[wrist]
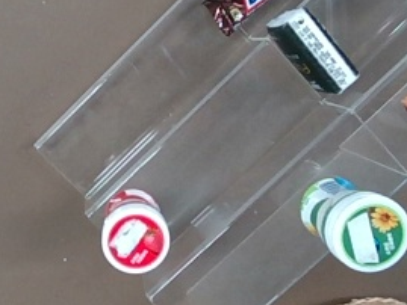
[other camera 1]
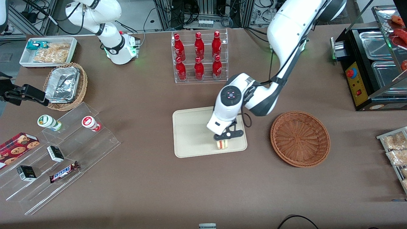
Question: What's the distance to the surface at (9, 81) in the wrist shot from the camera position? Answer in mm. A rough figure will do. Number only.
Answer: 595

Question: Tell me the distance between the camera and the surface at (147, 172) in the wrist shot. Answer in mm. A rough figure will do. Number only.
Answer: 625

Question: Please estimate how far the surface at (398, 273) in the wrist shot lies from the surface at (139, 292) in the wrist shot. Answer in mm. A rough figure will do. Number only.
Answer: 281

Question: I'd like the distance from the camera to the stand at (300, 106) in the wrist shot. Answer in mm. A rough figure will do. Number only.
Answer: 643

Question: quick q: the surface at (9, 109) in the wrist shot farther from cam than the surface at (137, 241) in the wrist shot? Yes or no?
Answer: Yes

